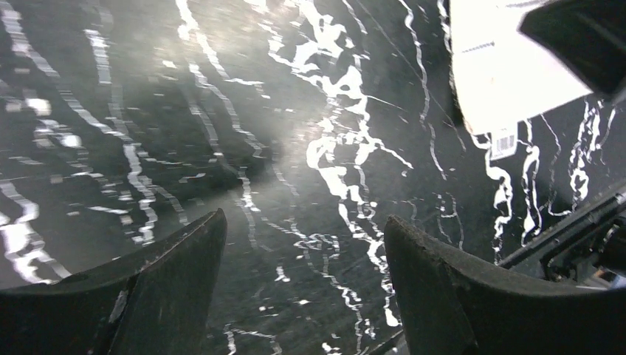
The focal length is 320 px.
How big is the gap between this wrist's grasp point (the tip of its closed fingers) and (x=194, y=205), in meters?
0.093

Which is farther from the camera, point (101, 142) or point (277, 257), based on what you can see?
point (277, 257)

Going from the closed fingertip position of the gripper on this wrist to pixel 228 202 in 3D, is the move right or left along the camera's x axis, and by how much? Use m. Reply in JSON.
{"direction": "left", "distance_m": 0.051}

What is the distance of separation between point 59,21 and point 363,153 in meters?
0.196

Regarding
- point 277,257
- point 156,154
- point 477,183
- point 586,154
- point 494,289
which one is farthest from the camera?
point 586,154

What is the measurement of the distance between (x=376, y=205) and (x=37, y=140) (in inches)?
8.85

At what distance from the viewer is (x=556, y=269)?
0.367 m

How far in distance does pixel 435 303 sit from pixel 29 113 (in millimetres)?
209

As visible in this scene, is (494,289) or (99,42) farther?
(99,42)

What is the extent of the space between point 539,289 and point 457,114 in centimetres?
22.6

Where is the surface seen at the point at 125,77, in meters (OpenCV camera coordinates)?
(-0.101, -0.057, 0.175)

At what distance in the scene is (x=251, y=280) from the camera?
0.784 feet

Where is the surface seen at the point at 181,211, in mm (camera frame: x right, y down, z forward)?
(-82, 20, 207)

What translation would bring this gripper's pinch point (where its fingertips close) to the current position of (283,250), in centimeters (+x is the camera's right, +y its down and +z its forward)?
(-1.6, 3.4, 9.2)

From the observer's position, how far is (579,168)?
0.337m

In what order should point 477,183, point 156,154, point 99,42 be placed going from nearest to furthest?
point 99,42 → point 156,154 → point 477,183

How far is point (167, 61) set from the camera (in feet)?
0.591

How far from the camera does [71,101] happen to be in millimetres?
170

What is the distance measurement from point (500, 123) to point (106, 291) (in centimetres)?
29.7

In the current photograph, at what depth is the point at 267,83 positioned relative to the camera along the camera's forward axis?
0.203 m

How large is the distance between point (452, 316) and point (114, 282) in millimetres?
80

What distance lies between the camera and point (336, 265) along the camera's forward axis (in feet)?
0.860

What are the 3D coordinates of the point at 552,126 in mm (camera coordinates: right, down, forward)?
(236, -52, 304)

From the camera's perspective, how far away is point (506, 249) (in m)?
0.332

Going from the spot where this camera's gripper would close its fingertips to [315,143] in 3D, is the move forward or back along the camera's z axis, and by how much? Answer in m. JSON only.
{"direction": "forward", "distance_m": 0.076}

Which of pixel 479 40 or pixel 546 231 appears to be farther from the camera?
pixel 546 231

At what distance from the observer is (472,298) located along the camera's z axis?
68 mm
